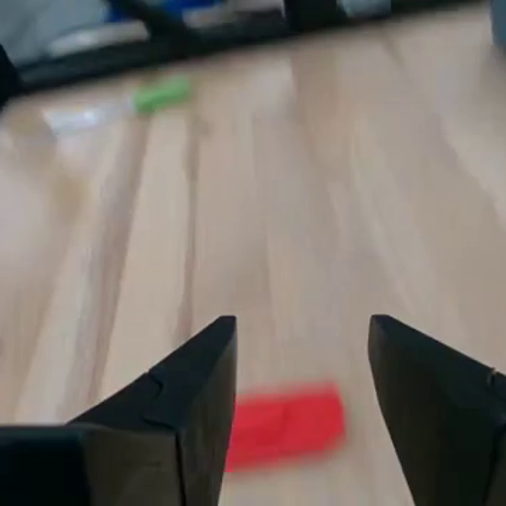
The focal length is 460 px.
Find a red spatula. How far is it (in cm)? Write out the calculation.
Pixel: (286, 426)
Edges: (277, 390), (289, 462)
Size in the image = sqrt((289 - 277)^2 + (462 - 390)^2) = 73 px
Actual size ≈ 3.2 cm
Depth = focal length * actual size / size in the image = 460 * 3.2 / 73 = 20.2 cm
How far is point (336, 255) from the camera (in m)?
0.272
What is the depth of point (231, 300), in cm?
26.3
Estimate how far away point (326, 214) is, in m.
0.297
